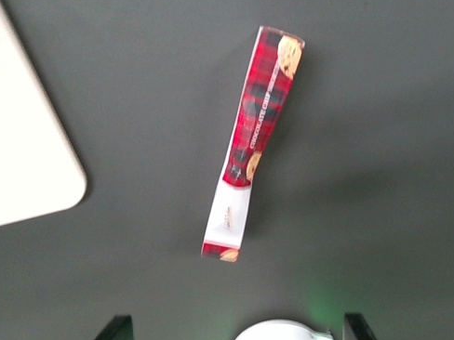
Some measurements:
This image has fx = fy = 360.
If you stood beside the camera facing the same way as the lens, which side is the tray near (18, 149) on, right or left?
left

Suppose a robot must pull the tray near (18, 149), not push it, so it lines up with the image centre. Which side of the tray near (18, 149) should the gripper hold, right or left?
right

